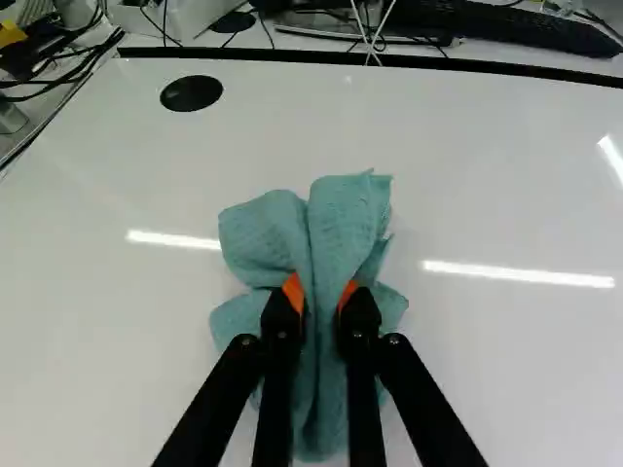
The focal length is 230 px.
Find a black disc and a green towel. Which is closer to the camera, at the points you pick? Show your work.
Black disc: at (193, 92), depth ≈ 33.0 cm
Green towel: at (327, 238), depth ≈ 16.1 cm
Depths: 16.1 < 33.0
Closer to the camera: green towel
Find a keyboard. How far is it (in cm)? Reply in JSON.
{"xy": [474, 19], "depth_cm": 38.1}
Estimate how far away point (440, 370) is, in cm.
17.5
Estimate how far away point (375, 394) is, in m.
0.10
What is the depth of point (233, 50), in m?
0.38
